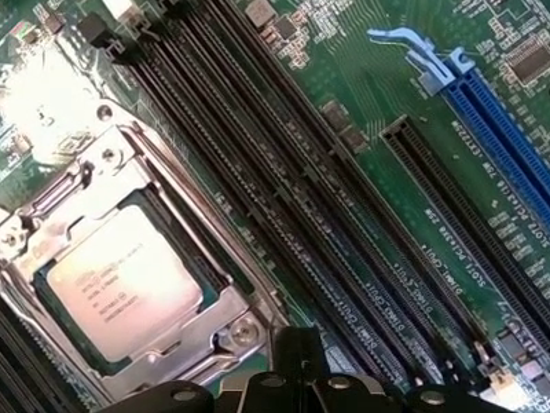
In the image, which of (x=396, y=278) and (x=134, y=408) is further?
(x=396, y=278)

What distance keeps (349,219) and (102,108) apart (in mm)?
85

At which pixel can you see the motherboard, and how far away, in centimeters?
(356, 21), 15.5 centimeters

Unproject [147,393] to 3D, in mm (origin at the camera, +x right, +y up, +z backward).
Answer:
(-25, -37, -107)

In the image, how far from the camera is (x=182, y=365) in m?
0.17

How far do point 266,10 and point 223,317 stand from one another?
0.304 feet

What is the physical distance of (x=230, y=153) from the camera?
16.2cm

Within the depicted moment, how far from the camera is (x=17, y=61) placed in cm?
17.1

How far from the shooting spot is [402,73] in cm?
15.5

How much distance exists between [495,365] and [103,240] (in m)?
0.12

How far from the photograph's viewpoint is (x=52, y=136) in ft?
0.57

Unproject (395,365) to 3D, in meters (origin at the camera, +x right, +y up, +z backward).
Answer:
(0.036, -0.048, -0.164)

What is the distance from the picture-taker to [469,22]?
0.495ft

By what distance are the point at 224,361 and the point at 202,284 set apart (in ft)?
0.08

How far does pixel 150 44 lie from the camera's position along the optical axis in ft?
0.52

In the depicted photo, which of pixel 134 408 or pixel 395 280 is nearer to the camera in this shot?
pixel 134 408

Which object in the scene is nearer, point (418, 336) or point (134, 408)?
point (134, 408)

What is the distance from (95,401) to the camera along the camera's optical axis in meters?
0.19
